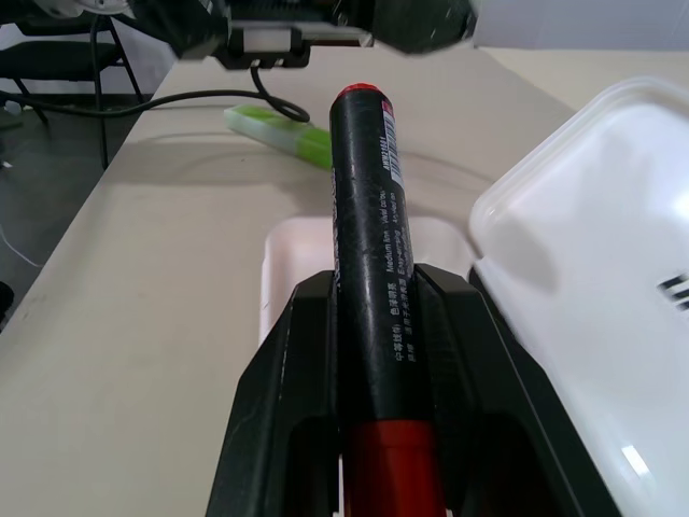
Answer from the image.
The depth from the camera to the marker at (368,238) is 9.2 centimetres.
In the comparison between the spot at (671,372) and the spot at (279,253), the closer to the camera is the spot at (671,372).
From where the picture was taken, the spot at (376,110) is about 11.7 centimetres away.
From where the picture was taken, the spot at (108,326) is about 17.9 centimetres away.
